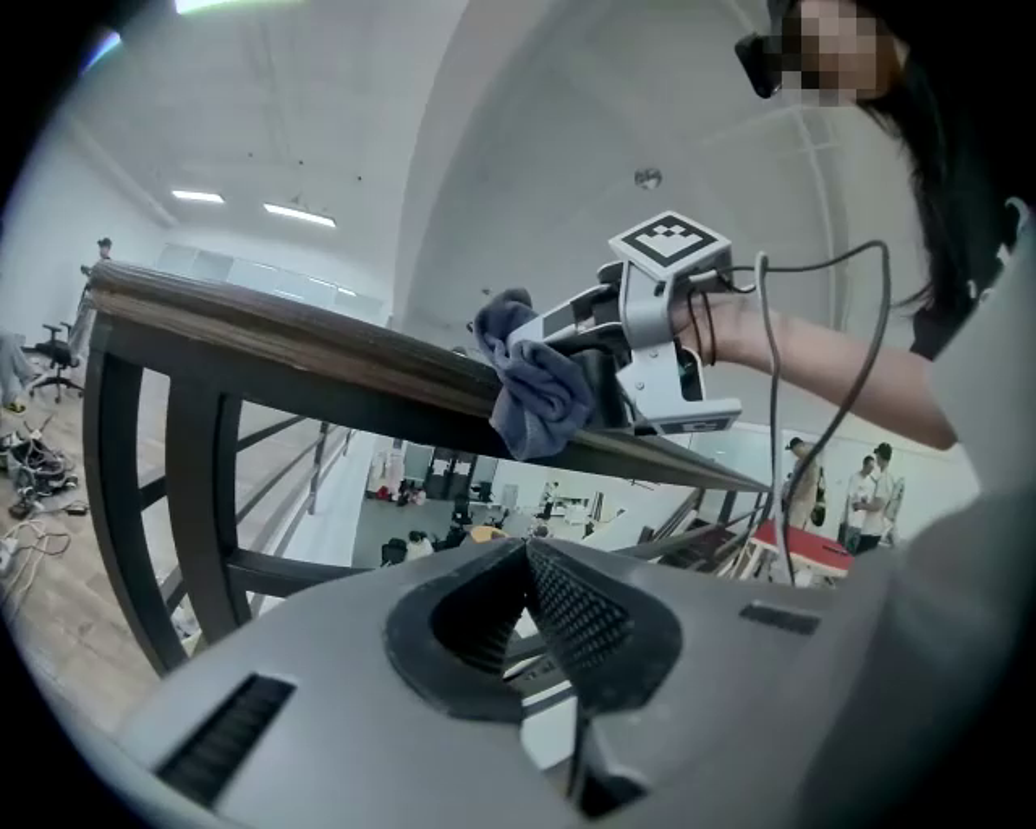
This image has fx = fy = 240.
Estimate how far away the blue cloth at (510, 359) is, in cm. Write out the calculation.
True size: about 13.8 cm
Opposite edges: (479, 314), (567, 442)
Apparent size = sqrt((567 - 479)^2 + (442 - 314)^2) = 155 px
Distance = focal length * true size / apparent size = 240 * 13.8 / 155 = 21.4 cm
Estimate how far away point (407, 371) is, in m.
0.184
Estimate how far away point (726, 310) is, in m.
0.141
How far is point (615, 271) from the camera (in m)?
0.162
